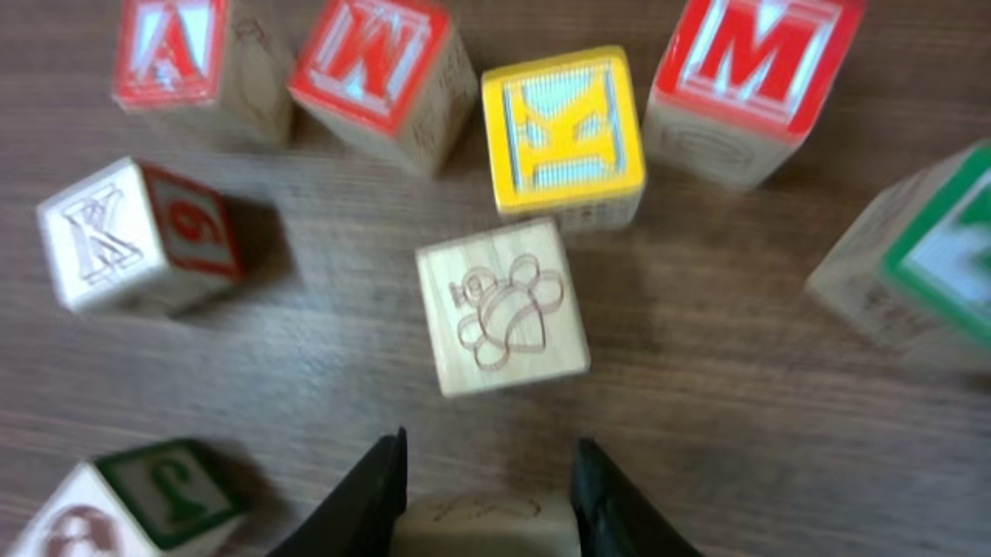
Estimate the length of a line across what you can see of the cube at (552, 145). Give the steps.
Real span: about 2.9 cm
Opposite edges: (490, 155), (638, 133)
Span in pixels = sqrt((638 - 490)^2 + (155 - 133)^2) = 150 px
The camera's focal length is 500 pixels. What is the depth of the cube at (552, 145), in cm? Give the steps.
Distance = focal length * real span / span in pixels = 500 * 2.9 / 150 = 9.7 cm
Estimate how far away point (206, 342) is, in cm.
14.4
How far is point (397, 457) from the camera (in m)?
0.083
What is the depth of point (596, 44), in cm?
13.3
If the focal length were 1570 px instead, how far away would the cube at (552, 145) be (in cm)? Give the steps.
Distance = focal length * real span / span in pixels = 1570 * 2.9 / 150 = 30.4 cm
